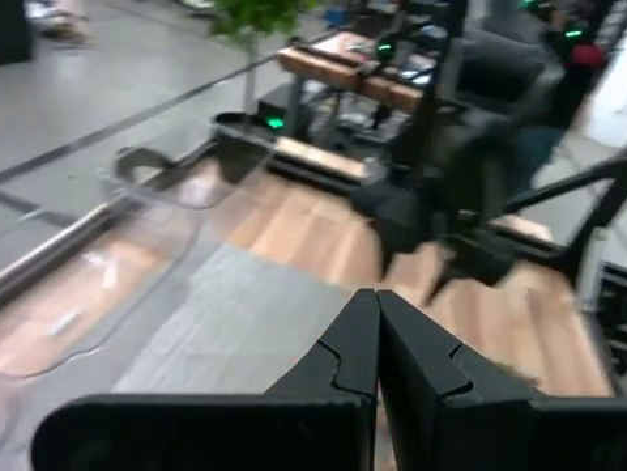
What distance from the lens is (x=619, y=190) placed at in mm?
664

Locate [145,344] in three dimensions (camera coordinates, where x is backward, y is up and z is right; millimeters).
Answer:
(-460, -116, -177)

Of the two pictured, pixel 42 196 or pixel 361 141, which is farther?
pixel 361 141

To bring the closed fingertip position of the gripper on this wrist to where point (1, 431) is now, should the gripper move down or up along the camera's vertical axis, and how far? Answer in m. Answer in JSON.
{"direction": "down", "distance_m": 0.142}

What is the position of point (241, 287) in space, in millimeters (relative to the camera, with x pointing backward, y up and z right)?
(-560, -67, -93)

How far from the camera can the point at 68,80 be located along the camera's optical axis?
3.12 metres

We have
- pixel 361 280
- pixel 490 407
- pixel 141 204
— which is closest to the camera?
pixel 490 407

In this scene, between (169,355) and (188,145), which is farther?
(188,145)

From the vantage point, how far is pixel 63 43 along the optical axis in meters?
3.71

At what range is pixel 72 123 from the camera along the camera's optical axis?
8.592ft

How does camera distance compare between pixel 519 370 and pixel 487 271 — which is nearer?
pixel 487 271

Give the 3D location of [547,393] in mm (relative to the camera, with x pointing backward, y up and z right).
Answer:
(-515, -201, 300)

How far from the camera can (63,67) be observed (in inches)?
129.67

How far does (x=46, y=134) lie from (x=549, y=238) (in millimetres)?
2629

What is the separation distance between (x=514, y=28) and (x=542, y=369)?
43.0 centimetres

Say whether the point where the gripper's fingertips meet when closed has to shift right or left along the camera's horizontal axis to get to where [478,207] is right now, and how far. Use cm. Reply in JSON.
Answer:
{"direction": "right", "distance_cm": 11.9}

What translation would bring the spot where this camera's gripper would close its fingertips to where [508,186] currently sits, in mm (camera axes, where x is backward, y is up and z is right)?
(-219, 59, 138)

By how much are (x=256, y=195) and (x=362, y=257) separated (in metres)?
0.21

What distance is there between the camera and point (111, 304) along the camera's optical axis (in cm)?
49.6

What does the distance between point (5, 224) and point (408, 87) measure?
175.1 cm

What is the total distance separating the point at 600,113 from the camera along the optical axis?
401.8 cm

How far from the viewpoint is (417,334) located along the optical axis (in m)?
0.08

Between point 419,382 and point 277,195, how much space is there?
712 millimetres

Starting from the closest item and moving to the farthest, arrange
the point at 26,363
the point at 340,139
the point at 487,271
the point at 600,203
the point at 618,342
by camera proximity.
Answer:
the point at 487,271, the point at 26,363, the point at 600,203, the point at 618,342, the point at 340,139

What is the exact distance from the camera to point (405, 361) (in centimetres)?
7.5

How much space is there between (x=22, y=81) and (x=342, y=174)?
3.00m

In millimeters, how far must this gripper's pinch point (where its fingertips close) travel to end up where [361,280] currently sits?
518
